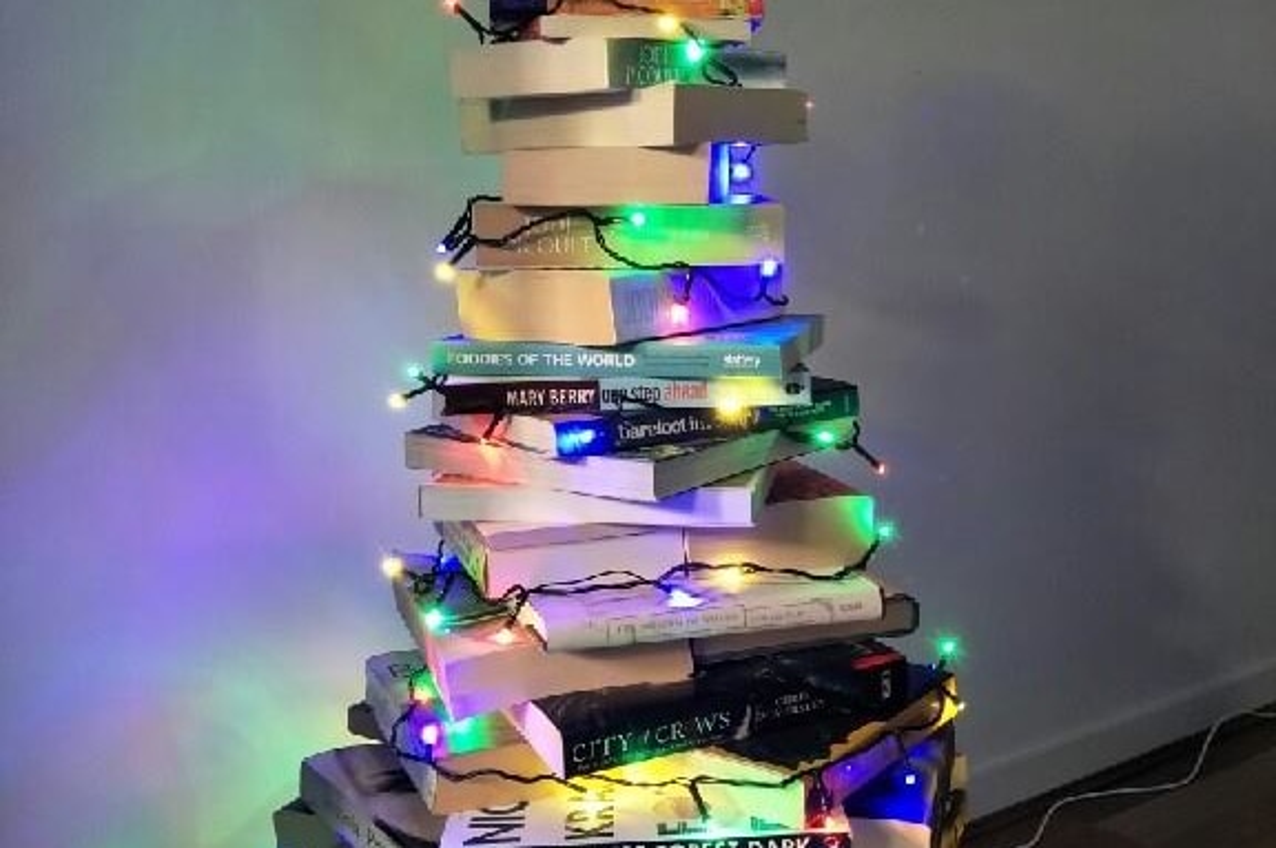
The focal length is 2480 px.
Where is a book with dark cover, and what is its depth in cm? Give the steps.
Position in the image: (712, 705)
Opposite edges: (530, 740), (907, 669)
Apparent span = √((907 - 530)² + (740 - 669)²) = 384 px
Real span ≈ 22.5 cm
Distance = focal length × real span / apparent span = 2480 × 22.5 / 384 = 145.3 cm
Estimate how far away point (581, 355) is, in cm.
147.1
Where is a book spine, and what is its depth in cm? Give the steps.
Position in the image: (621, 393)
Opposite edges: (444, 397), (807, 388)
Apparent span = √((807 - 444)² + (397 - 388)²) = 363 px
Real span ≈ 21.6 cm
Distance = focal length × real span / apparent span = 2480 × 21.6 / 363 = 147.6 cm
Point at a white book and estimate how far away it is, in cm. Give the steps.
Position in the image: (696, 618)
Opposite edges: (523, 623), (878, 596)
Apparent span = √((878 - 523)² + (623 - 596)²) = 356 px
Real span ≈ 20.8 cm
Distance = focal length × real span / apparent span = 2480 × 20.8 / 356 = 144.9 cm
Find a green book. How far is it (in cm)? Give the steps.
Position in the image: (643, 355)
Opposite edges: (430, 364), (820, 342)
Apparent span = √((820 - 430)² + (364 - 342)²) = 391 px
Real span ≈ 23.0 cm
Distance = focal length × real span / apparent span = 2480 × 23.0 / 391 = 145.9 cm
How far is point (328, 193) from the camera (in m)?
1.705
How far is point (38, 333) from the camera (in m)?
1.615
